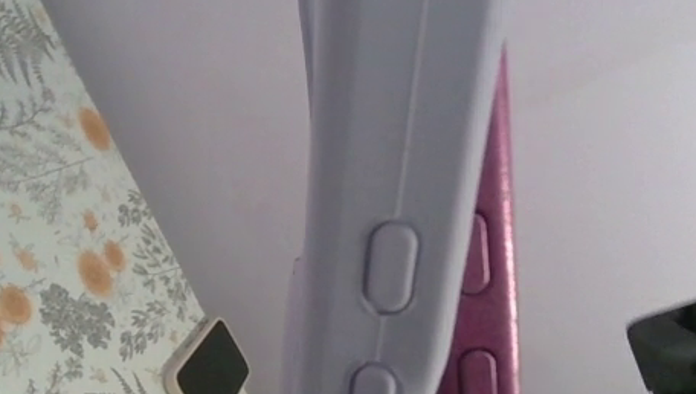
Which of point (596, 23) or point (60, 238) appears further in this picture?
point (596, 23)

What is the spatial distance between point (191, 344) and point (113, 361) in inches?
4.87

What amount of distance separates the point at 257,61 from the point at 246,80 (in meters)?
0.02

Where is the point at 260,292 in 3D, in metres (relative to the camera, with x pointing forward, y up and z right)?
(0.745, -0.109, -0.101)

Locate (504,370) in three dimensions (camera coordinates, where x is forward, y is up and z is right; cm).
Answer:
(5.9, -1.5, 1.4)

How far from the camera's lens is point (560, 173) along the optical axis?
68.9cm

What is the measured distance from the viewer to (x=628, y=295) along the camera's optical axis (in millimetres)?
702

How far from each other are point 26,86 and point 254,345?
0.37 metres

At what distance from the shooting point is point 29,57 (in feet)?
1.94

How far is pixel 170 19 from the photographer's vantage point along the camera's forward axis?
70.2 centimetres

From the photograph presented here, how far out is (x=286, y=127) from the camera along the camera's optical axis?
27.96 inches

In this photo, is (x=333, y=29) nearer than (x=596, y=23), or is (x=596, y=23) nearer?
(x=333, y=29)

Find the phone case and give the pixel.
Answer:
[389, 202]

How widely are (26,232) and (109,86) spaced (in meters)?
0.28

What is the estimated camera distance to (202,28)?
701mm

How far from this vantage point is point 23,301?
446mm

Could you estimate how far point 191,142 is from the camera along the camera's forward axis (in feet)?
2.37

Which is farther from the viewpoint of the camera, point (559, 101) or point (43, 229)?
point (559, 101)
